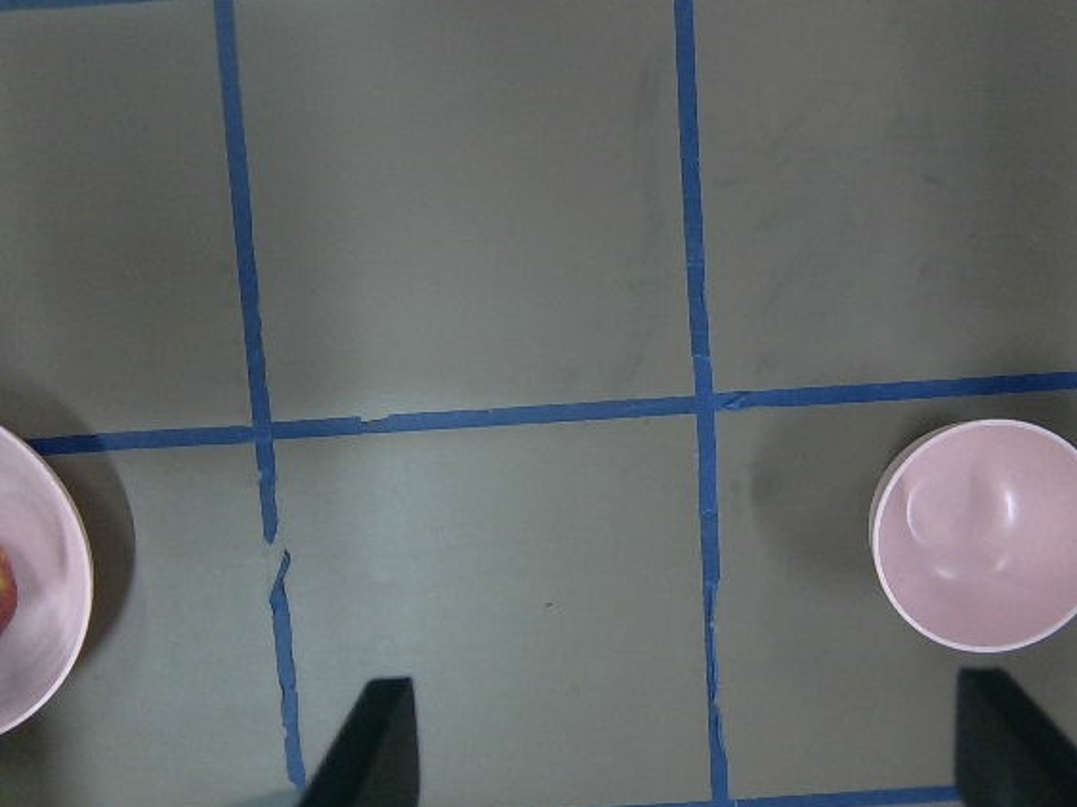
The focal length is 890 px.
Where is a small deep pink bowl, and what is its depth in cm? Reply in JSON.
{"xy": [990, 523], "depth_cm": 49.2}
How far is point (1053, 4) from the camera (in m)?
0.47
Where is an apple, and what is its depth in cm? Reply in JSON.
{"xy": [6, 567], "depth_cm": 49.0}
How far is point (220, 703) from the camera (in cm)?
50.3
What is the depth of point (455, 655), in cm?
50.2
